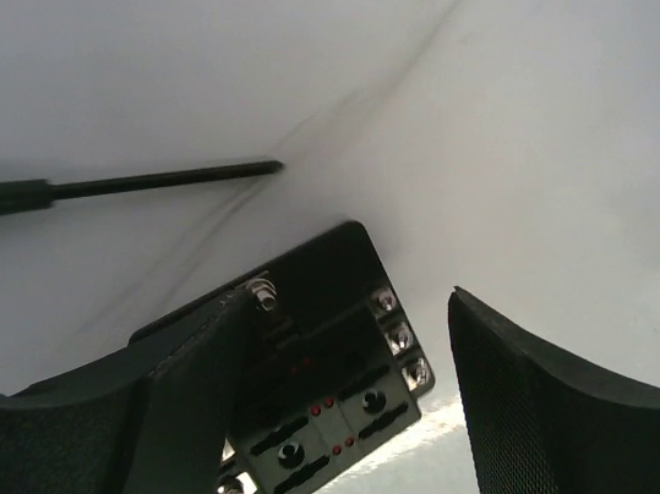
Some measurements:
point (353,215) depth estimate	0.169 m
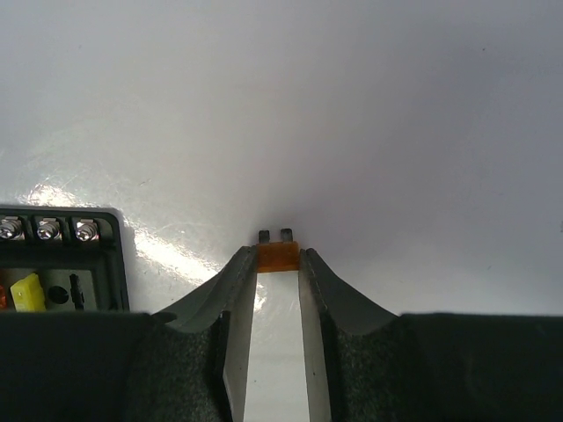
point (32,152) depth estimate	0.138 m
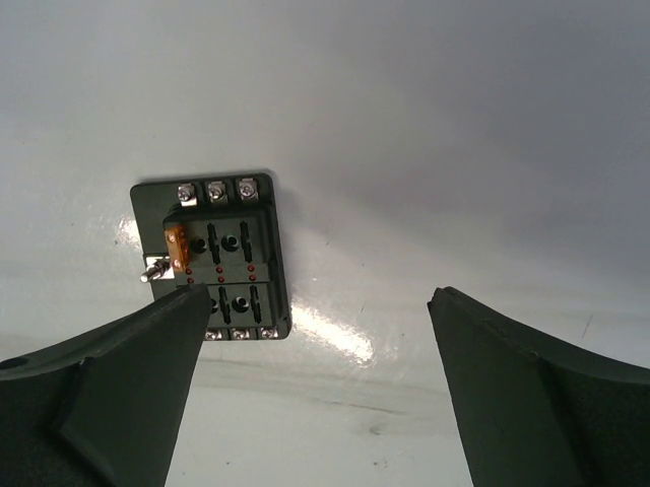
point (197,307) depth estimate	0.137 m
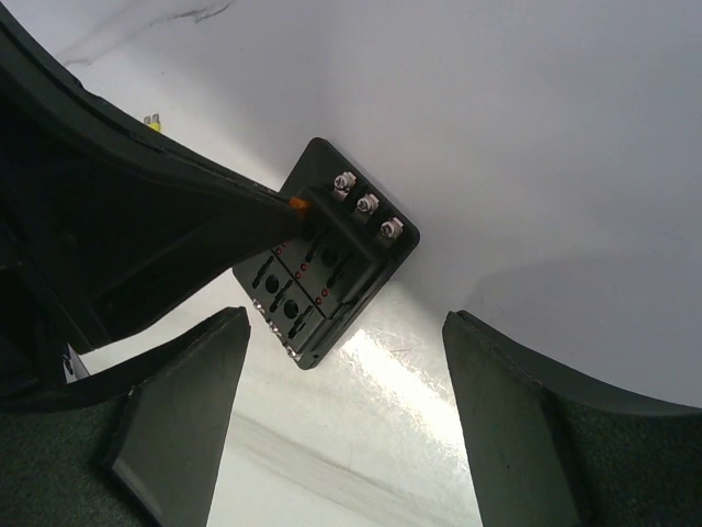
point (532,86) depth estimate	0.147 m
